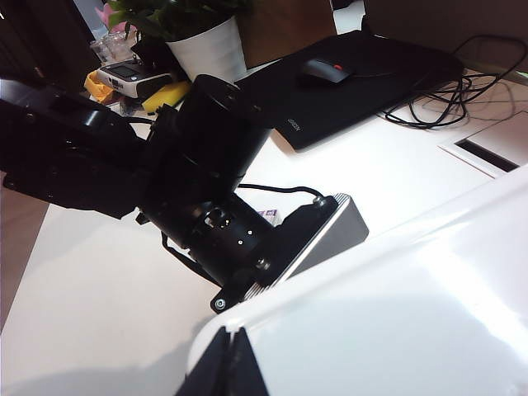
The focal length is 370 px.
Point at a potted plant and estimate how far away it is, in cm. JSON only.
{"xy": [199, 29], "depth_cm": 77.7}
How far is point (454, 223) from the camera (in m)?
0.14
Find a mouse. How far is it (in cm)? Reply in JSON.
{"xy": [314, 69], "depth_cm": 65.3}
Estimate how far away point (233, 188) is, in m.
0.26
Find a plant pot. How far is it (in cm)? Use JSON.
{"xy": [211, 53], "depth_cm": 79.2}
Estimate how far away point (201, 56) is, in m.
0.79
